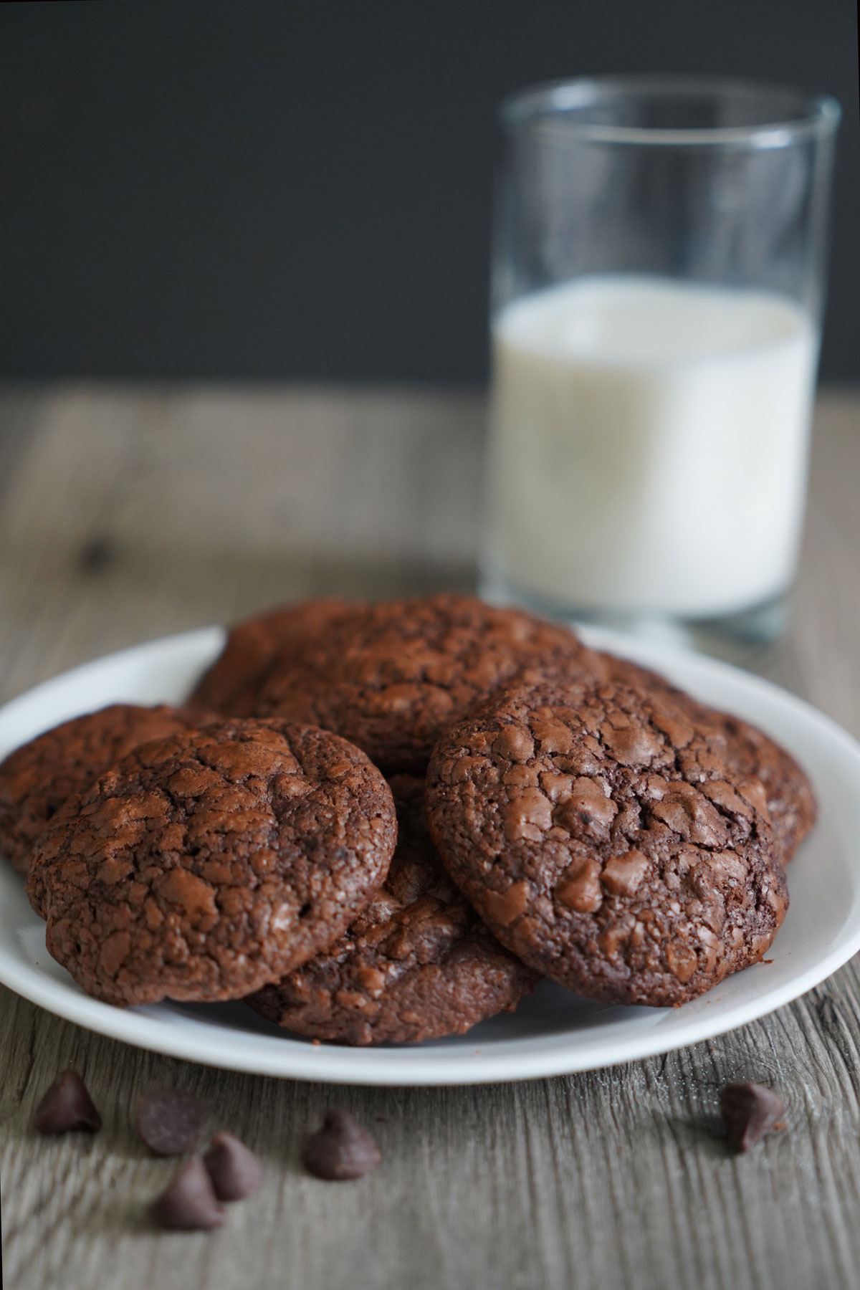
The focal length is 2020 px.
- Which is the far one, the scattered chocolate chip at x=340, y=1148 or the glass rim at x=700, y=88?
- The glass rim.
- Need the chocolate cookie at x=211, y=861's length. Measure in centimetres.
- Approx. 5.8 cm.
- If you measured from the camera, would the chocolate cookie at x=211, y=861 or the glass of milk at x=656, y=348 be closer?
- The chocolate cookie.
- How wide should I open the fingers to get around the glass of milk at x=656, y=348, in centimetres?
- Approx. 6.9 cm.
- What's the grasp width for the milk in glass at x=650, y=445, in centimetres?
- Approx. 6.9 cm.
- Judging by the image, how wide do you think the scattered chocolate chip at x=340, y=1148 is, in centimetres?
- Approx. 1.1 cm.
